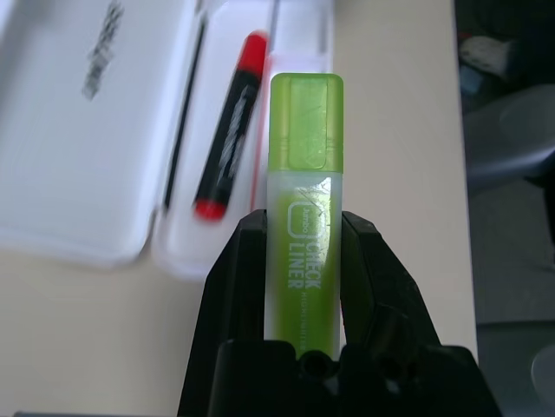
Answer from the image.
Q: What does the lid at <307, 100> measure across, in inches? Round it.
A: 1 inch
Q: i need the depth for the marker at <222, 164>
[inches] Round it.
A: 7 inches
